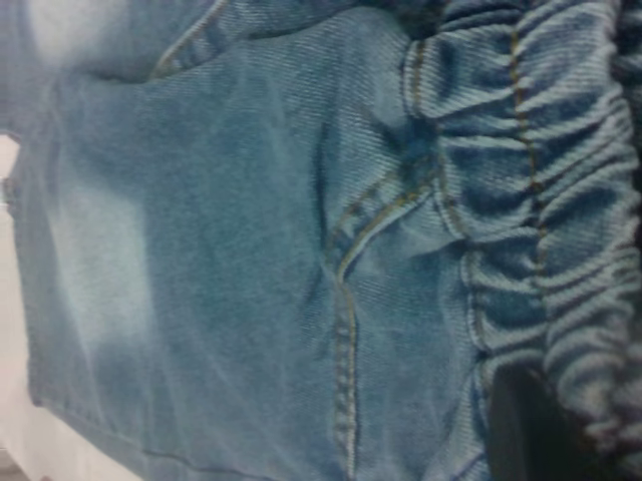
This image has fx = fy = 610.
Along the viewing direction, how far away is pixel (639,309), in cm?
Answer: 11.2
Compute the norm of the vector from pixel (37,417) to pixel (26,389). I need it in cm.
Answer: 2.6
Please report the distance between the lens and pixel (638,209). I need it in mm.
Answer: 111
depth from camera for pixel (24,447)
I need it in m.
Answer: 0.475
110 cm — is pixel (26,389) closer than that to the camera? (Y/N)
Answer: Y
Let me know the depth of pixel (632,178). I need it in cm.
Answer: 11.2
